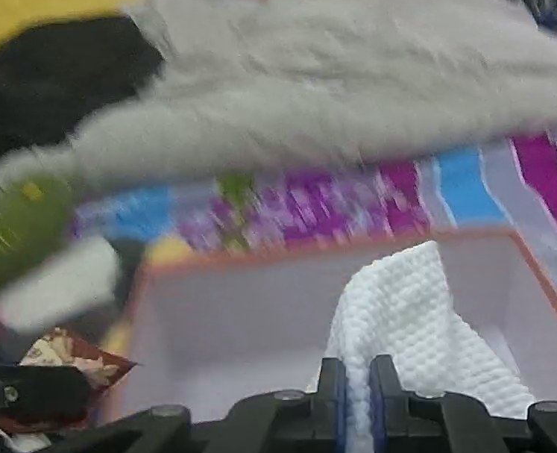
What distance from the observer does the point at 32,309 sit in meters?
0.442

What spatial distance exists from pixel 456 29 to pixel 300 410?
107.0cm

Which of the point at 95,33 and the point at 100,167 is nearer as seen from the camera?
the point at 100,167

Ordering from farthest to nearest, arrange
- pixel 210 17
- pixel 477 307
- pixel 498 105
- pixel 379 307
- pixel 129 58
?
pixel 210 17, pixel 129 58, pixel 498 105, pixel 477 307, pixel 379 307

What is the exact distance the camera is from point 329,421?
0.322 feet

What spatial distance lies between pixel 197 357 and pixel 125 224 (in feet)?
0.758

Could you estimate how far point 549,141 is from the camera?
71.9 centimetres

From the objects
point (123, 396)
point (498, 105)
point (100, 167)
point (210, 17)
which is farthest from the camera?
point (210, 17)

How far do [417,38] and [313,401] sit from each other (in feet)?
3.228

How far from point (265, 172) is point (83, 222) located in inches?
9.31

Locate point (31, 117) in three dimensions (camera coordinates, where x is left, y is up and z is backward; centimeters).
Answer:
(35.5, 15.4, -72.7)

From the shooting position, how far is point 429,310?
0.528ft

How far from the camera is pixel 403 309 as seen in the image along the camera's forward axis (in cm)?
16.0

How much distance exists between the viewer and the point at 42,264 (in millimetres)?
470

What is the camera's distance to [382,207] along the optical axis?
63.7cm

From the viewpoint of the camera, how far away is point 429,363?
5.84 inches

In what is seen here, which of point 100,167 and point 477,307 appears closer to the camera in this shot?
point 477,307

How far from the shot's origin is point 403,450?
3.66 inches

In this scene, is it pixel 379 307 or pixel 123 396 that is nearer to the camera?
pixel 379 307

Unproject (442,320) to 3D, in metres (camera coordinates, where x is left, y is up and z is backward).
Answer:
(-0.048, -0.028, -0.158)

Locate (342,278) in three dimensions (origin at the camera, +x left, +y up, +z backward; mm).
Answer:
(-52, -42, -448)

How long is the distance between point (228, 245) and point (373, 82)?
372 mm

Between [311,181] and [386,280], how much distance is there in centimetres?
53.3
